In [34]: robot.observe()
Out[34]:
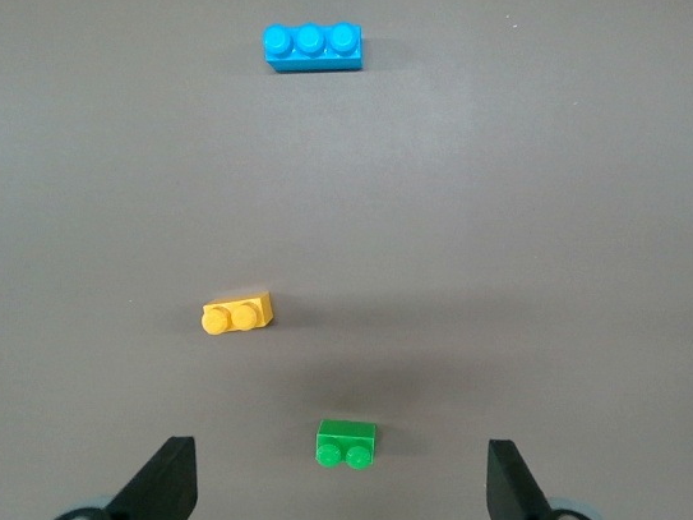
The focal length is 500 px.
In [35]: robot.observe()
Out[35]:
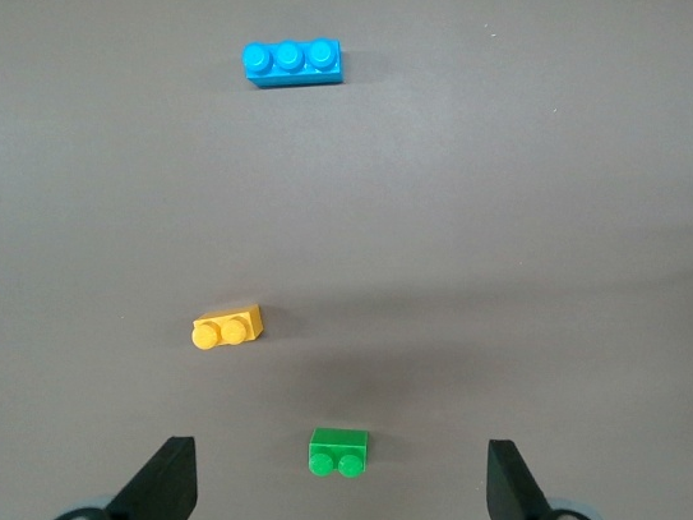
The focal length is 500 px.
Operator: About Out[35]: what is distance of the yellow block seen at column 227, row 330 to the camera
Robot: 51.5 cm
